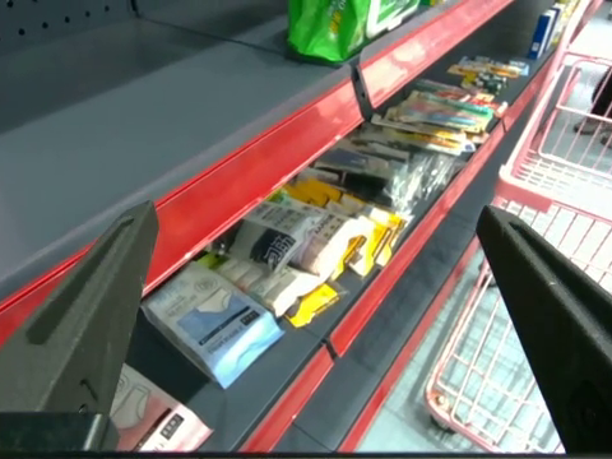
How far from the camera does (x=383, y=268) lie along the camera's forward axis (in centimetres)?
75.4

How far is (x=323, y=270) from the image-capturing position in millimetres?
705

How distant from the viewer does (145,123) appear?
30.0 centimetres

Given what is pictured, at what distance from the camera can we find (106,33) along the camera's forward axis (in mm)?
457

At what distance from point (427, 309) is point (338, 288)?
550mm

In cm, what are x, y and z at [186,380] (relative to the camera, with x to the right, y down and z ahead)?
(-17.2, 21.8, 59.1)

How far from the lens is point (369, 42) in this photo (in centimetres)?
37.6

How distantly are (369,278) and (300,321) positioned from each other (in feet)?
0.499

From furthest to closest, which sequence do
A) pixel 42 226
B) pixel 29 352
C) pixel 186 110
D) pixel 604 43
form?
1. pixel 604 43
2. pixel 186 110
3. pixel 42 226
4. pixel 29 352

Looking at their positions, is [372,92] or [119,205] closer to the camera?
[119,205]

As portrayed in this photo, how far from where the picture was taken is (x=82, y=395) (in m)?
0.078

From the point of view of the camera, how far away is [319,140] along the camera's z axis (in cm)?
34.0

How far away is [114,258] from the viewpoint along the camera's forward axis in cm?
9.9

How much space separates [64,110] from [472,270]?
4.212ft

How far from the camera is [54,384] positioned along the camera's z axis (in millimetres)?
69

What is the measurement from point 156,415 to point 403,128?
841mm

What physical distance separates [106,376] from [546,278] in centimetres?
10.1

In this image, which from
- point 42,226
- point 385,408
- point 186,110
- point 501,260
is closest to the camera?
point 501,260

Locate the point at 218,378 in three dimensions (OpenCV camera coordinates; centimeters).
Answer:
(-12.1, 20.4, 56.7)

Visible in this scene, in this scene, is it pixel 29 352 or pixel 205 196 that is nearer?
pixel 29 352

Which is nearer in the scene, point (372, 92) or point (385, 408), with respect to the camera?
point (372, 92)

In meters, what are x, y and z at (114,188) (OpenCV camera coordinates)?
(-0.114, -0.024, 0.243)

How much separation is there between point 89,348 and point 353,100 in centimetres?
32.5
